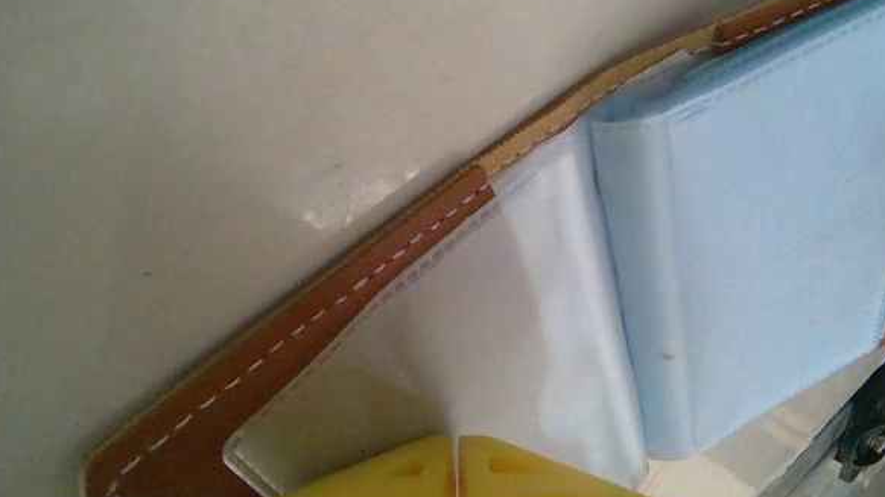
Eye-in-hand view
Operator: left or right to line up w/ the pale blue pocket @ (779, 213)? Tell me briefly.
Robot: The pale blue pocket @ (779, 213)? right.
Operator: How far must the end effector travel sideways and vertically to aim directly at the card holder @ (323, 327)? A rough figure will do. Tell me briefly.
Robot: Roughly 2cm to the left and 3cm up.
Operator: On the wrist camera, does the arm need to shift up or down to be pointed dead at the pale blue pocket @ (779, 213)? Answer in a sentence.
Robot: That's a move up.
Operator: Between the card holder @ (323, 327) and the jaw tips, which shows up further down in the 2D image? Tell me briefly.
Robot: The jaw tips are further down in the 2D image.
